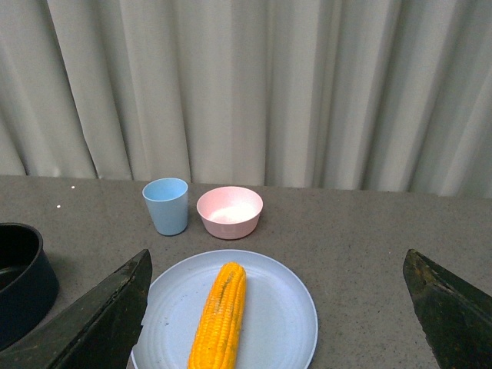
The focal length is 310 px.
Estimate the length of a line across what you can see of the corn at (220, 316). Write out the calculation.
Real size ≈ 4.7 cm
Opposite edges: (202, 314), (241, 320)
Size in the image = √((241 - 202)² + (320 - 314)²) = 39 px
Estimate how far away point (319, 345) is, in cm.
37.2
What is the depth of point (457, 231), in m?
0.560
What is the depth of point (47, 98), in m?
0.633
